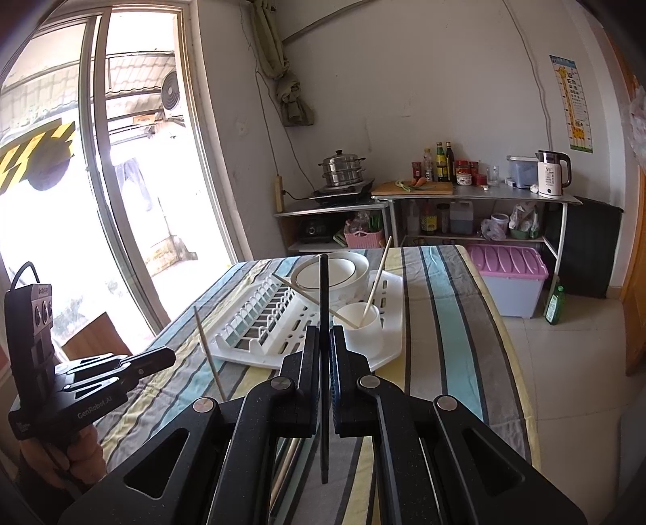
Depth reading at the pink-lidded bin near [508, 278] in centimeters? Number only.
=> 101
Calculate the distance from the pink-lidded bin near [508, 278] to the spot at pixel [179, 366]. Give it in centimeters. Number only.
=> 139
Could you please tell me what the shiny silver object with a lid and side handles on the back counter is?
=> A cooking pot
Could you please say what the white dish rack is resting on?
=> The table with the striped cloth
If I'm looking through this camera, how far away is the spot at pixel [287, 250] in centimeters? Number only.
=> 166
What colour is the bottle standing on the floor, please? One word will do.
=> Green
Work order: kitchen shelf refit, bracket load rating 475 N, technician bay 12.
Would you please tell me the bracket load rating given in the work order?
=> The bracket load rating is 475 N.
